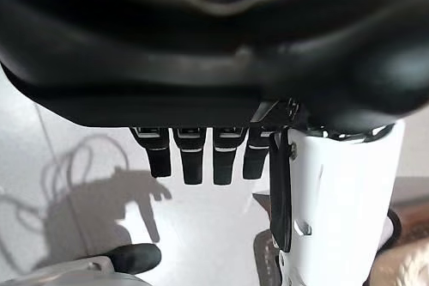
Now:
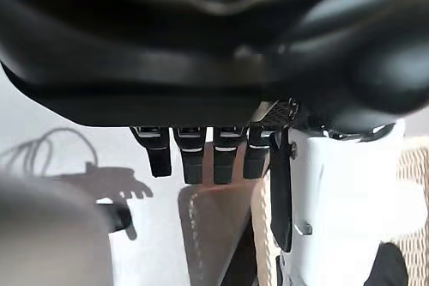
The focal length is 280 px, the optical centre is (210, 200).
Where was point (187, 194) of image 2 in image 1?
[262, 240]
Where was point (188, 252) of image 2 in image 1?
out of view
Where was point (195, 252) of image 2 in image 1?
out of view
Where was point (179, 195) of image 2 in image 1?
[255, 241]
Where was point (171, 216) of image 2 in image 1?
[247, 264]
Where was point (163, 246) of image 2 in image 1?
out of view
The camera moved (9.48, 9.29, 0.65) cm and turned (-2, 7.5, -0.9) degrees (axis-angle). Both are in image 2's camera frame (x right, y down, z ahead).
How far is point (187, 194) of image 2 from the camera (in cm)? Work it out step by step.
Match in image 1: (262, 240)
Lens distortion: small
Without the rotation = (262, 240) rotated by (2, -7.5, 0.9) degrees = (224, 230)
Parallax in x = 224 − 187 = 37 px
Pixels from centre = 224 − 210 = 14 px
Depth = (focal length × move right − pixels from centre × move ahead) ÷ parallax = (280 × 9.48 − 14 × 0.65) ÷ 37 = (2654.4 − 9.1) ÷ 37 = 2645.3 ÷ 37 = 71.5 cm
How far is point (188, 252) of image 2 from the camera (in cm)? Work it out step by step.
Match in image 1: out of view, so can't triangulate
Depth by eye ≈ 70.1 cm
